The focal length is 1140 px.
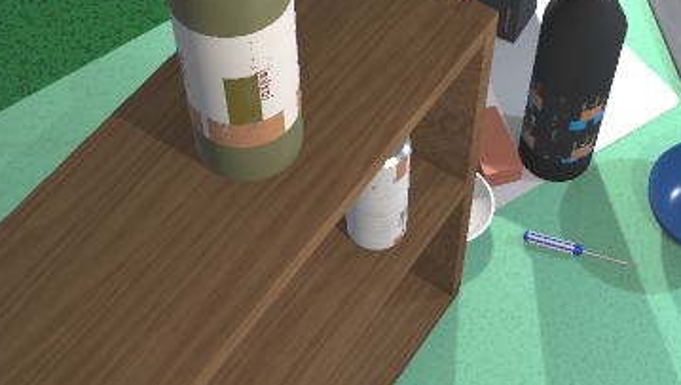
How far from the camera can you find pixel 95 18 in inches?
100.89

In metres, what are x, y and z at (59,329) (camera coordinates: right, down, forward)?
(-0.177, 0.086, 0.733)

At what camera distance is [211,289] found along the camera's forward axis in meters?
0.746

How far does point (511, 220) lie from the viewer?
130.4 cm

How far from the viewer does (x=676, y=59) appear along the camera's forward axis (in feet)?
4.654

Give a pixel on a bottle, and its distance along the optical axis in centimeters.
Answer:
(571, 74), 117.0 centimeters

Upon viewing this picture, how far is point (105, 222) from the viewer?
2.546 feet

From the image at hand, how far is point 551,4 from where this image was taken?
45.63 inches

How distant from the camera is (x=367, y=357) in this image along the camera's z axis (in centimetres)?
119.3

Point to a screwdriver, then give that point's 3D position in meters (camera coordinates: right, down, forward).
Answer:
[566,247], at (0.252, 0.062, 1.269)

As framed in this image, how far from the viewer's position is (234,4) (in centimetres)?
64.5
